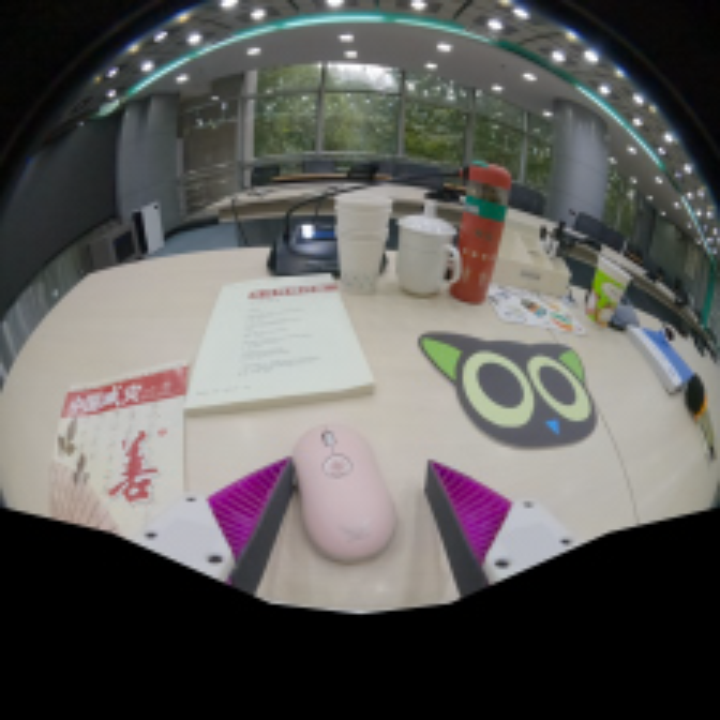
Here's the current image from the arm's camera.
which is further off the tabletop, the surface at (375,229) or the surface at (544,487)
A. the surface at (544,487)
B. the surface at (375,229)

B. the surface at (375,229)

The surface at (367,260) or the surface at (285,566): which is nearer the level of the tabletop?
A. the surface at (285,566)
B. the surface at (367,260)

A. the surface at (285,566)

